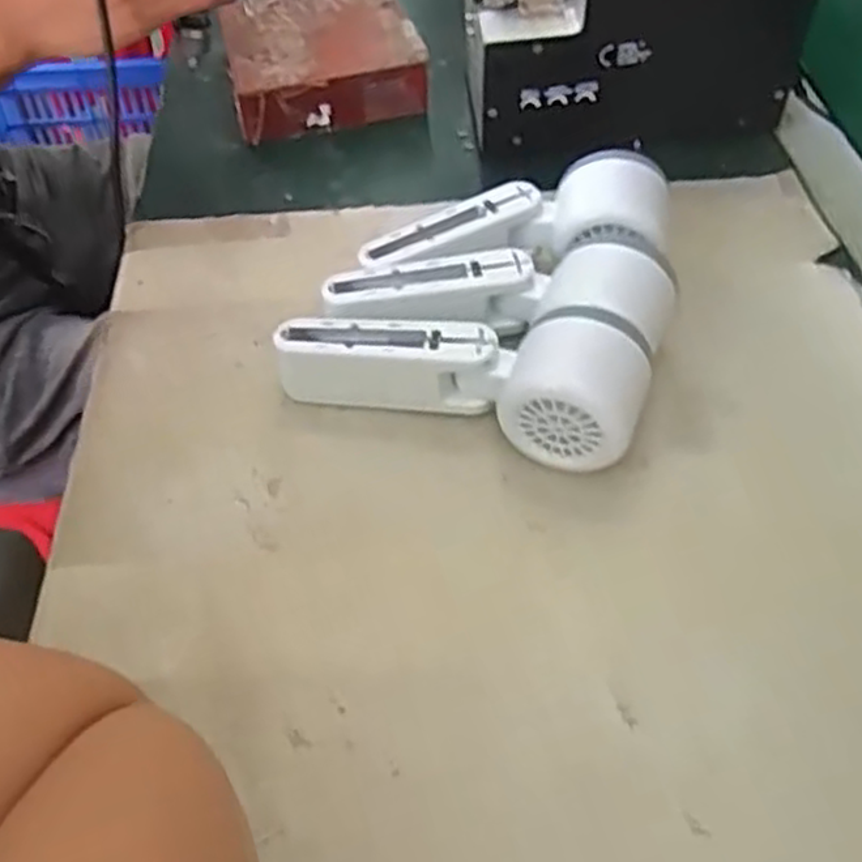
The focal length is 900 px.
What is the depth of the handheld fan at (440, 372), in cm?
41.8
